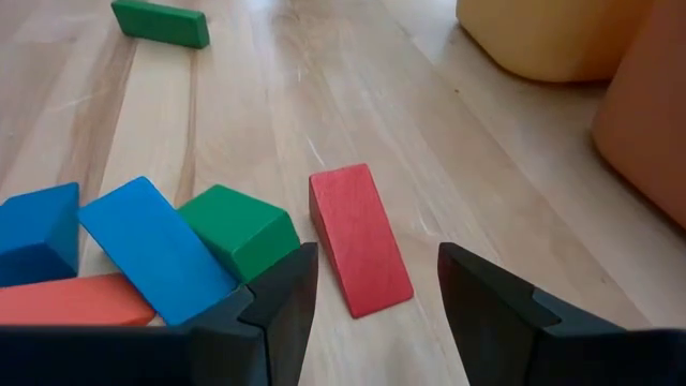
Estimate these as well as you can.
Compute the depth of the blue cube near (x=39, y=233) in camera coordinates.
Estimated at 13.5 cm.
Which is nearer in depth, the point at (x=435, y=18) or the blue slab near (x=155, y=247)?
The blue slab near (x=155, y=247) is the nearer one.
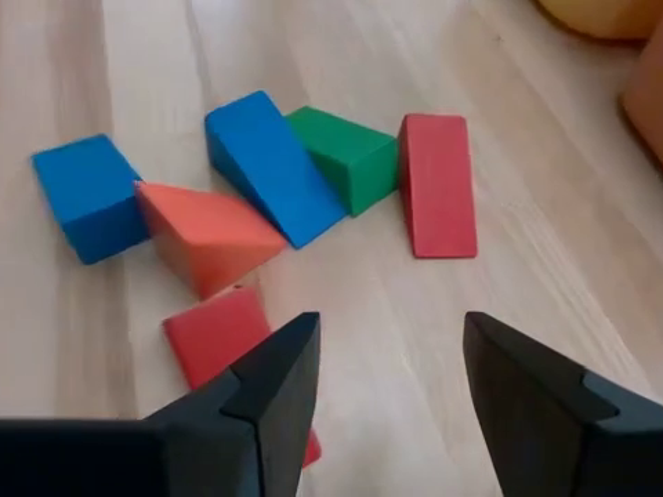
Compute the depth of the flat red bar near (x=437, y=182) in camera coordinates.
Estimated at 19.2 cm.
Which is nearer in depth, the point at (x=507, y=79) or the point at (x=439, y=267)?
The point at (x=439, y=267) is the nearer one.
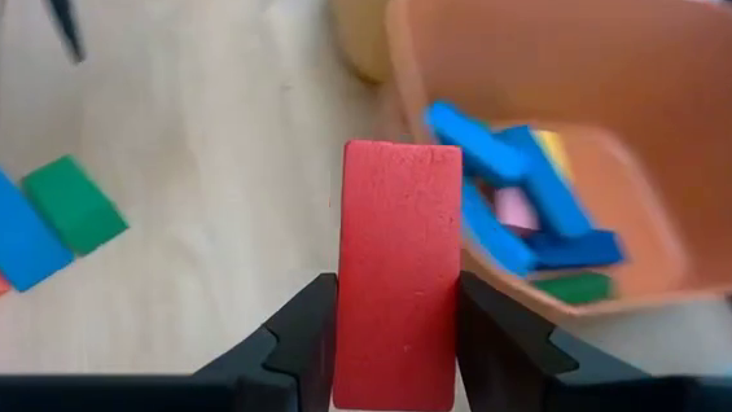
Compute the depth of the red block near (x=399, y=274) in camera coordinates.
Estimated at 9.5 cm.
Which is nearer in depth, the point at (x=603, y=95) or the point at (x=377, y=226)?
The point at (x=377, y=226) is the nearer one.
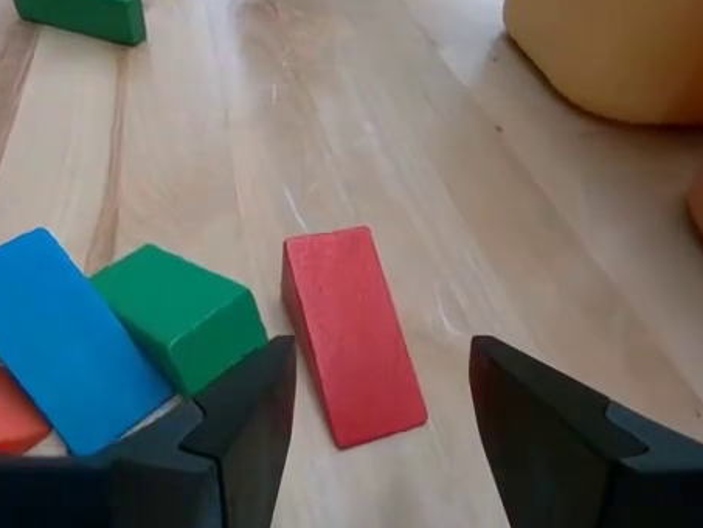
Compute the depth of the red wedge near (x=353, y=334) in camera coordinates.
Estimated at 15.3 cm.
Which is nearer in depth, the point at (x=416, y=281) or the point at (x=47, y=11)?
The point at (x=416, y=281) is the nearer one.
